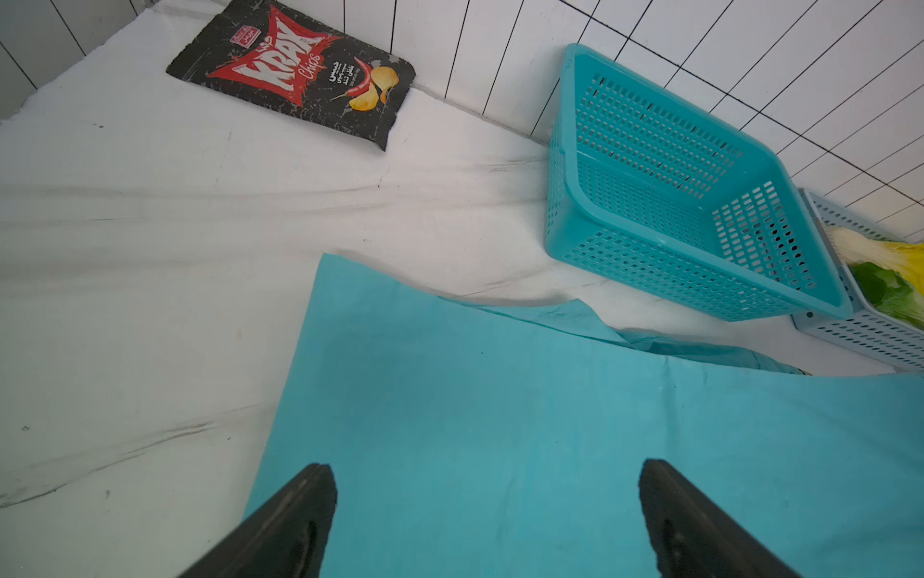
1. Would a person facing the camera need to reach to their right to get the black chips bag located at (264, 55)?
yes
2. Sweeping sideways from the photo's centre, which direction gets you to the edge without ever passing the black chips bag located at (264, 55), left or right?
right
